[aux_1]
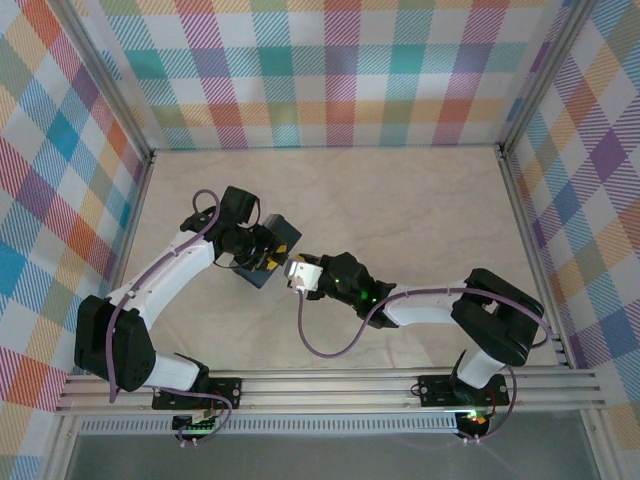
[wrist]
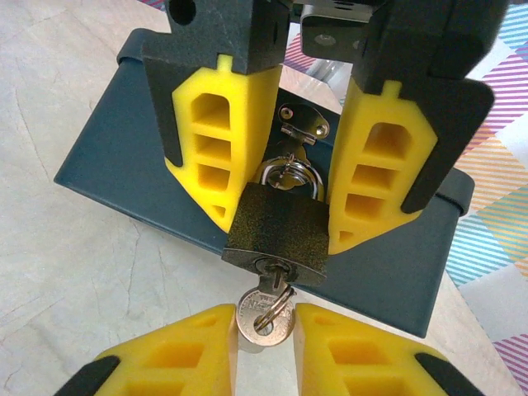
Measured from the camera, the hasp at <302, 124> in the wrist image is 0.128 m away.
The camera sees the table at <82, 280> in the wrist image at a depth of 0.200 m.
